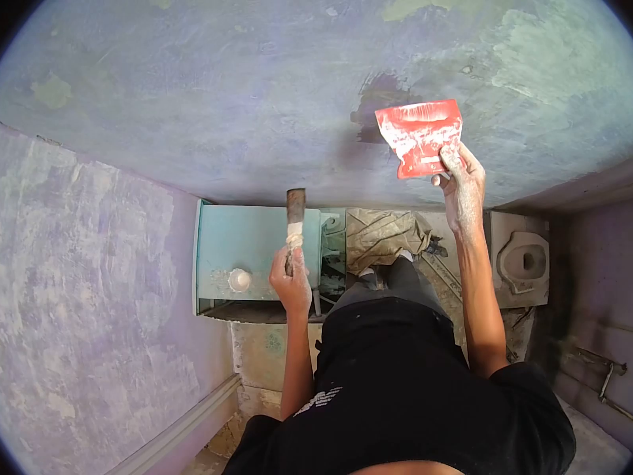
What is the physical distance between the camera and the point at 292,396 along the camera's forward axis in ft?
1.320

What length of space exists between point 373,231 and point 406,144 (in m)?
1.164

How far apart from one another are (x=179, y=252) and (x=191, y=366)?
0.623m

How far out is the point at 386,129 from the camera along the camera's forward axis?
31.5cm

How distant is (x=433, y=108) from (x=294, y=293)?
0.376m

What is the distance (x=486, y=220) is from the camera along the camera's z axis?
4.153ft

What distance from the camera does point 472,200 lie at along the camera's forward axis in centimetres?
27.0

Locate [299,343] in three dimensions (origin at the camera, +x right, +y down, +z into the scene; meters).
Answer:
(-0.033, 0.199, 0.426)

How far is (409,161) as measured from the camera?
0.317m

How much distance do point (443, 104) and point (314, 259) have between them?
82.3cm

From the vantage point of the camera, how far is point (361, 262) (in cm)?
141.7

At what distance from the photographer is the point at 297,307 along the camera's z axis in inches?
16.66

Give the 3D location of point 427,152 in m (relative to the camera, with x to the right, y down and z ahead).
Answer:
(0.157, -0.122, 0.305)

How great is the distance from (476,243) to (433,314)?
242 mm

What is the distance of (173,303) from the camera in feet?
3.269

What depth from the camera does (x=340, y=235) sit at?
4.827 feet

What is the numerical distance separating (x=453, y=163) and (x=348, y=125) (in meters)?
0.314

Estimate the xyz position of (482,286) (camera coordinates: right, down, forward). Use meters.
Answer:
(0.252, 0.072, 0.300)
